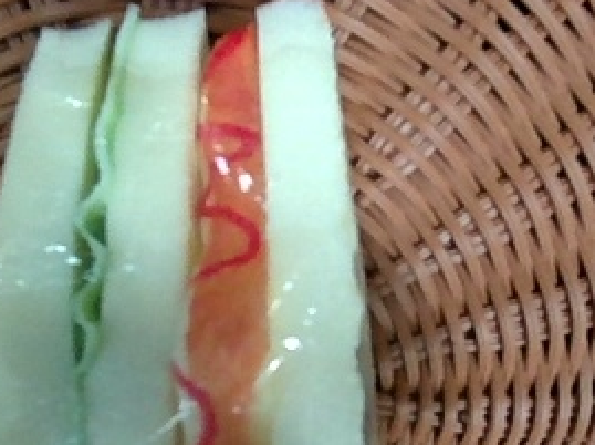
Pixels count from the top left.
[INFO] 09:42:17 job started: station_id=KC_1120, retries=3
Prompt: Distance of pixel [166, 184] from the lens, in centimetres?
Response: 12.0

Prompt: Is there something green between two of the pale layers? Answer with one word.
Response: Yes

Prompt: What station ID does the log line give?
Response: The station ID in the log line is KC_1120.

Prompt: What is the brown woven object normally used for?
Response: Holding or carrying things

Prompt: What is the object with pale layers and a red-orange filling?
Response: It is a sandwich, which looks like it is in clear wrapping.

